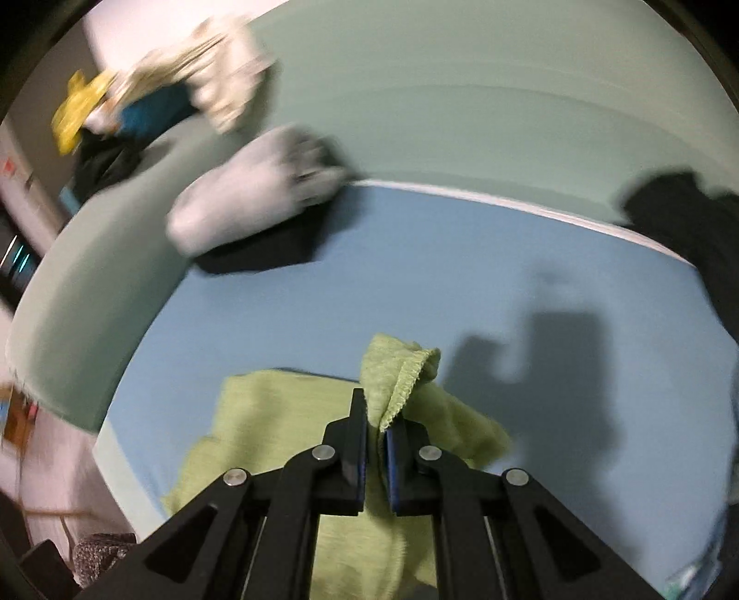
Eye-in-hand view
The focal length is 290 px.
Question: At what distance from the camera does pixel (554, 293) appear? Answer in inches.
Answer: about 11.0 inches

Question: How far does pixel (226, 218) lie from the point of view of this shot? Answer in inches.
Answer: about 11.5 inches

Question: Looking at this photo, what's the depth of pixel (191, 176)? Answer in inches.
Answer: about 15.1 inches

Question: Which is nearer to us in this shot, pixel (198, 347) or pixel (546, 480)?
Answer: pixel (546, 480)

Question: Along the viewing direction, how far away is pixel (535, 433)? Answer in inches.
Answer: about 8.6 inches

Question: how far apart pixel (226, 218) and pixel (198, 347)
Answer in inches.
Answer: about 6.9 inches

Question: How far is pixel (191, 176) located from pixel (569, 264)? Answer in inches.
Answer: about 23.3 inches

